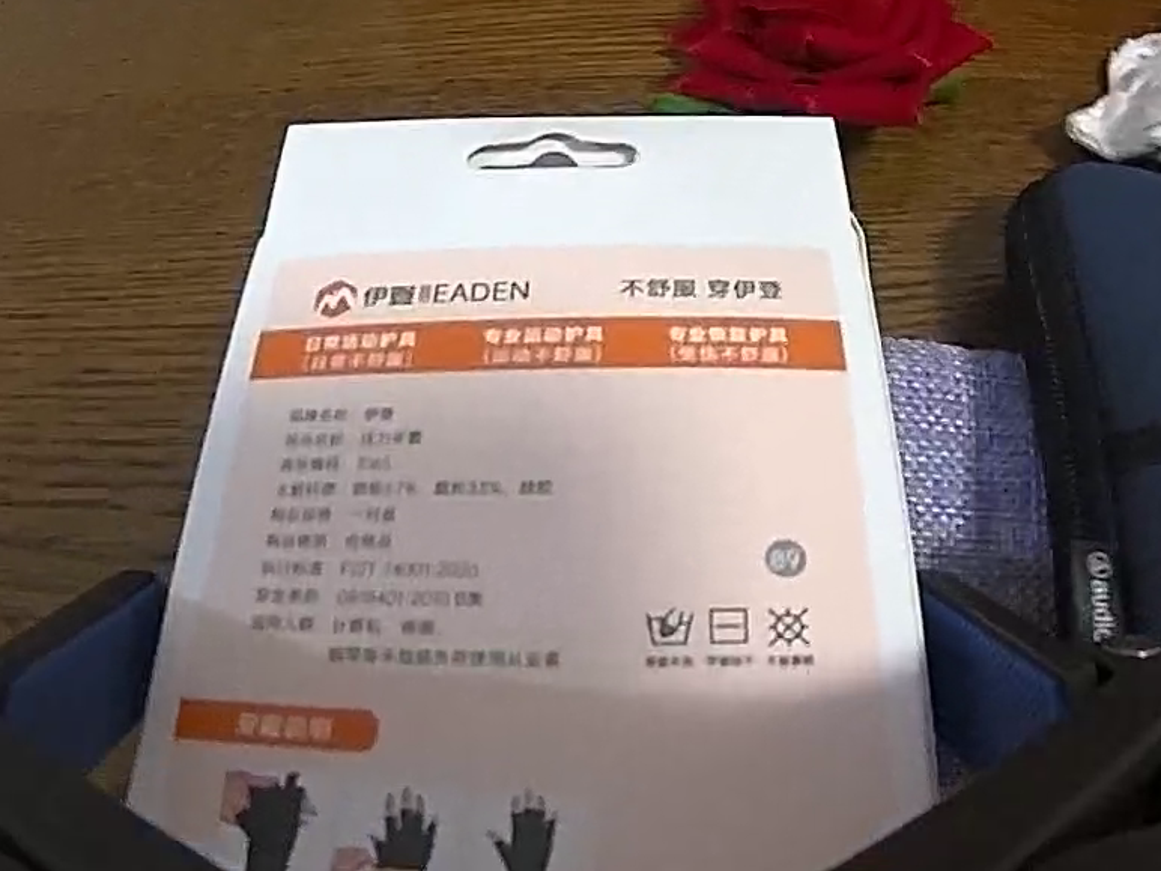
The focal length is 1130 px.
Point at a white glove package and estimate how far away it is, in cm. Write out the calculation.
Pixel: (543, 461)
Edge pixels: (188, 504), (904, 515)
Apparent size = √((904 − 188)² + (515 − 504)²) = 716 px
Real size ≈ 9.1 cm
Depth = focal length × real size ÷ apparent size = 1130 × 9.1 ÷ 716 = 14.4 cm
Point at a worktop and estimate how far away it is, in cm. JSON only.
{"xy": [17, 54], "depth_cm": 24.2}
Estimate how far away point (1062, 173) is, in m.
0.18
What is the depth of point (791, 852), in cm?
10.4
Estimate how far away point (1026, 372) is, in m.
0.16
